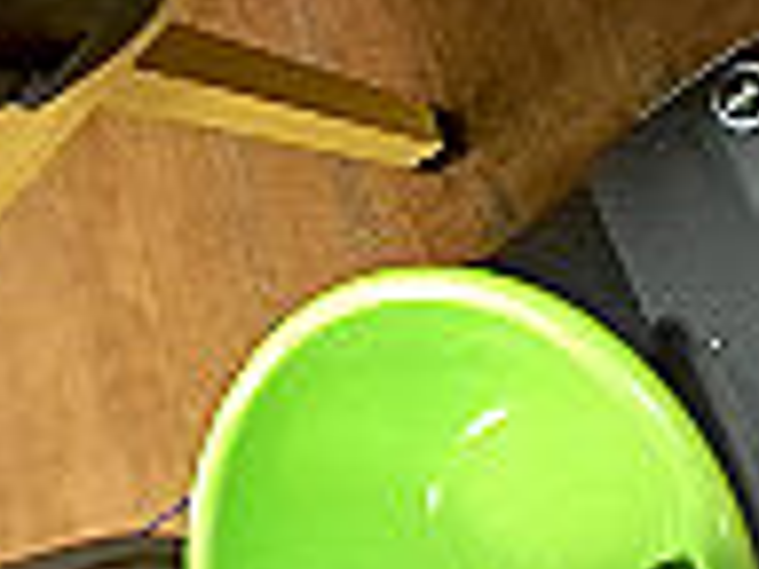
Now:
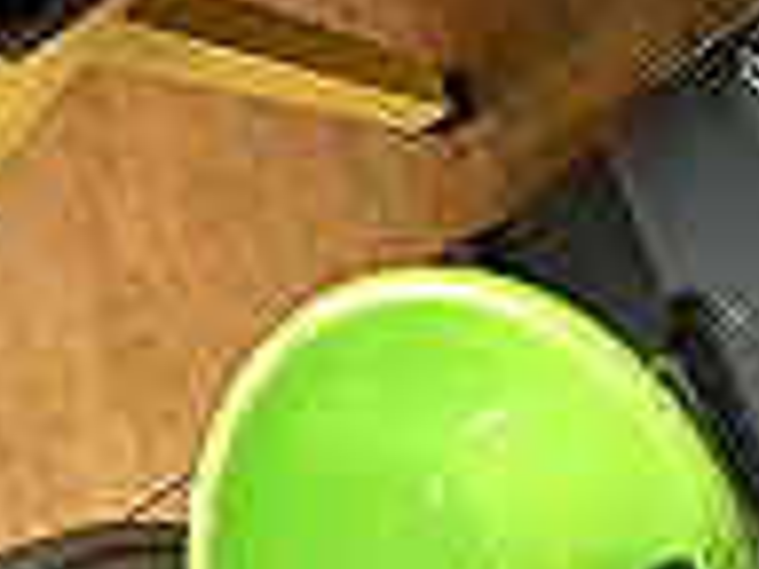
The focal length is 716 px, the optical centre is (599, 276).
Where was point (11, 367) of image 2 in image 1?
[7, 404]
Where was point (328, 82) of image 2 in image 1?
[323, 122]
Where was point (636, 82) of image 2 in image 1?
[619, 121]
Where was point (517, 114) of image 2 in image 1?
[507, 151]
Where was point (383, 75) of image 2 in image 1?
[377, 114]
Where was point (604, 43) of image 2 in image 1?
[590, 83]
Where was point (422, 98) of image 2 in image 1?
[417, 138]
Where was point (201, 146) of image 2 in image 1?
[201, 184]
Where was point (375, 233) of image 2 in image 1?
[370, 267]
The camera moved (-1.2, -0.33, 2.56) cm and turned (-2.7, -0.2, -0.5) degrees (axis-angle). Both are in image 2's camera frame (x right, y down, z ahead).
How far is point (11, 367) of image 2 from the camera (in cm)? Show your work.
Same point in image 1: (7, 404)
Lens distortion: small
With the camera's turn undone = (7, 404) rotated by (2.7, 0.2, 0.5) degrees = (14, 364)
Parallax in x = 14 − 11 = 3 px, too small to triangulate
Depth ≈ 216.3 cm
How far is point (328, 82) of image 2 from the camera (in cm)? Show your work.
Same point in image 1: (323, 122)
Lens distortion: small
With the camera's turn undone = (323, 122) rotated by (2.7, 0.2, 0.5) degrees = (324, 84)
Parallax in x = 324 − 328 = -4 px, too small to triangulate
Depth ≈ 86.3 cm
